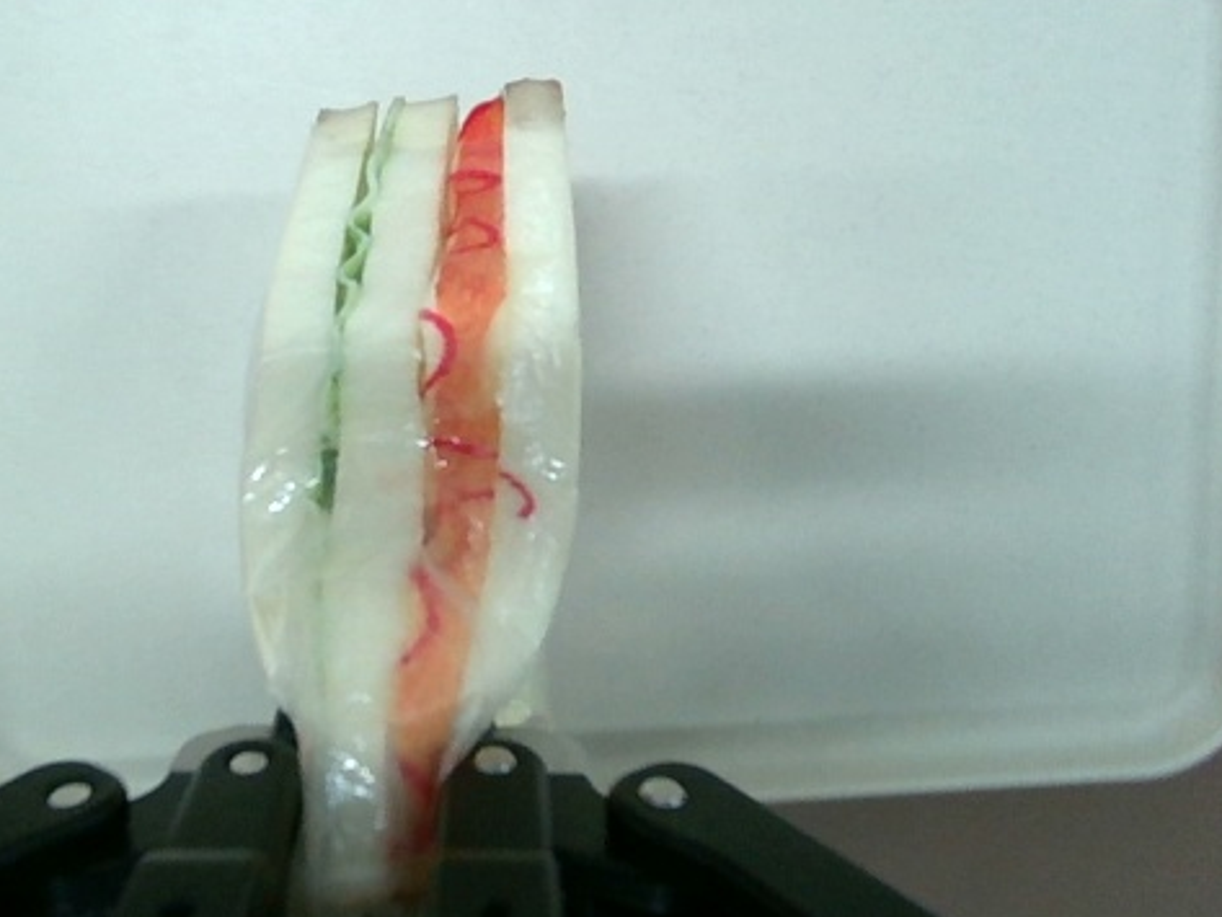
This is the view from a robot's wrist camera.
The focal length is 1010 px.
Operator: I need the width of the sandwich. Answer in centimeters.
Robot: The width of the sandwich is 4.6 centimeters.
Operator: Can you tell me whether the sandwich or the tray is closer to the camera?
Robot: Measured from the camera, the closer of the sandwich and the tray is the sandwich.
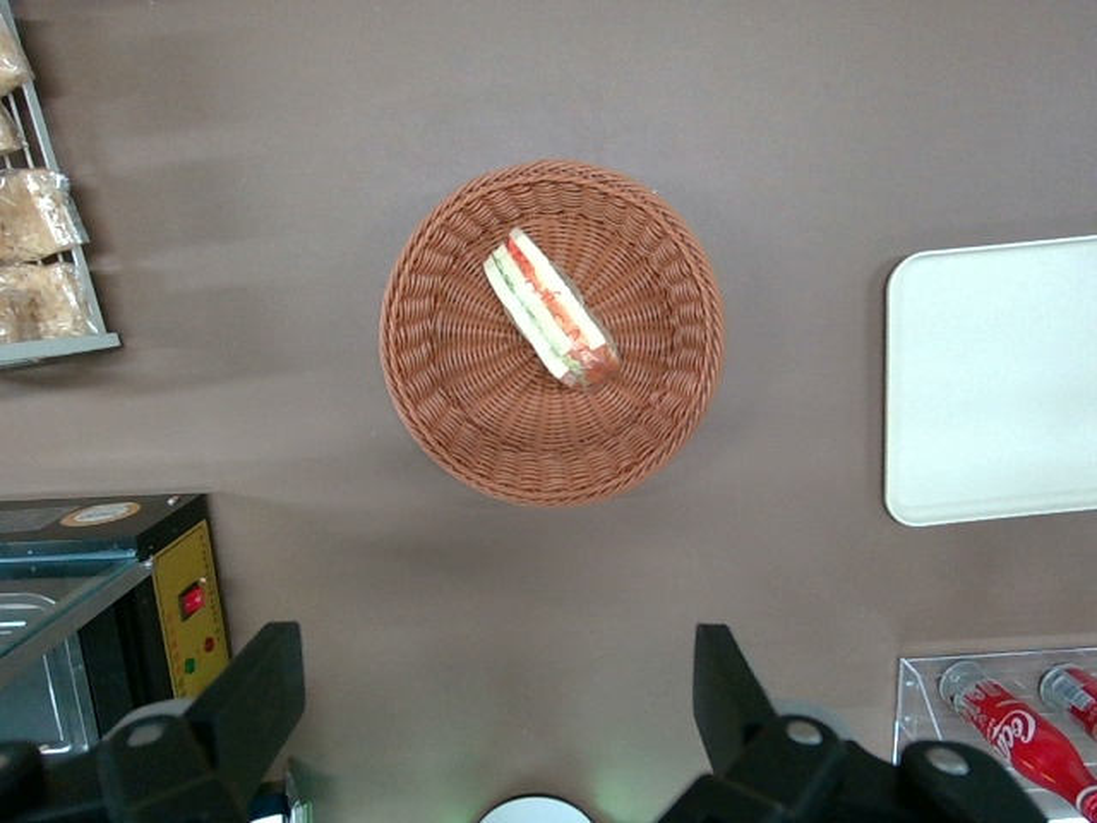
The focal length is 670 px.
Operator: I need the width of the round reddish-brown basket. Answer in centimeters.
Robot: The width of the round reddish-brown basket is 29.0 centimeters.
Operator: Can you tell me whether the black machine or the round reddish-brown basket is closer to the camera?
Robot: Measured from the camera, the closer of the black machine and the round reddish-brown basket is the black machine.
